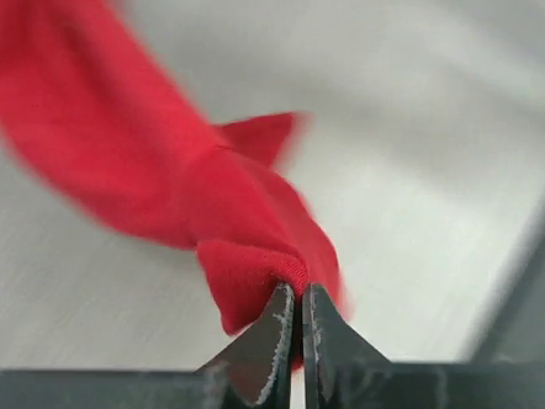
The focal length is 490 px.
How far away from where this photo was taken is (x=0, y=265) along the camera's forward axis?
0.525 metres

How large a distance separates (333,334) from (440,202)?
466 millimetres

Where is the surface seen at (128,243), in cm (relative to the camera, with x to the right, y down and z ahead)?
(-15.2, 4.2, 52.6)

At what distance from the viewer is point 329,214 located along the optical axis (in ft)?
1.731

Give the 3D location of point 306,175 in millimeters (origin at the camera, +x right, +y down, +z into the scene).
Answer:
(38, -32, 536)

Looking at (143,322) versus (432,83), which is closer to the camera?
(143,322)

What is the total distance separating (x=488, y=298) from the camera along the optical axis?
1.663 ft

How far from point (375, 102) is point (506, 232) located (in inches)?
8.16

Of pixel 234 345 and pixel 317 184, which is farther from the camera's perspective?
pixel 317 184

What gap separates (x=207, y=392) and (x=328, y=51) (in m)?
0.565

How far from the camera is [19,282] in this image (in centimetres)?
52.1

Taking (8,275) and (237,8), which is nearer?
(8,275)

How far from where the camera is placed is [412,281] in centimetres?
51.2

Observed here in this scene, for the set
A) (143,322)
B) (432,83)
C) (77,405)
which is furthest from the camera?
(432,83)

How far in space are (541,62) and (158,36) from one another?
450mm

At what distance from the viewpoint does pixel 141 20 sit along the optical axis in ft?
1.883

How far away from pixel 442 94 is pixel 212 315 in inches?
14.12

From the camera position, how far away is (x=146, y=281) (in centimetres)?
51.8

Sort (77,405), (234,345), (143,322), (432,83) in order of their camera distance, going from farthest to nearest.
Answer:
1. (432,83)
2. (143,322)
3. (234,345)
4. (77,405)

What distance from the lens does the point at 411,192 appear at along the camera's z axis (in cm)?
53.0

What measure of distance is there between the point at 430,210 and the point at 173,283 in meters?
0.291

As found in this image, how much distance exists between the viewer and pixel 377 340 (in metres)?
0.501

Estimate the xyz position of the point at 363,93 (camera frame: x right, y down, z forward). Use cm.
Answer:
(10.4, -12.7, 55.3)
